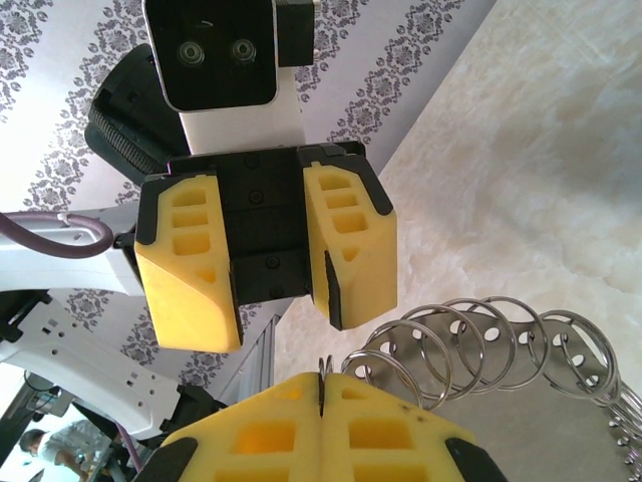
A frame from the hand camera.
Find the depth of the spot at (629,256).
Estimated at 22.1 centimeters.
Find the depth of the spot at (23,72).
Estimated at 62.9 centimeters.
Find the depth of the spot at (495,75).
Estimated at 48.5 centimeters.
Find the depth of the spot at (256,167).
Estimated at 16.1 centimeters.
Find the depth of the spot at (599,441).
Estimated at 18.2 centimeters.
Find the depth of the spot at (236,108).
Estimated at 15.7 centimeters.
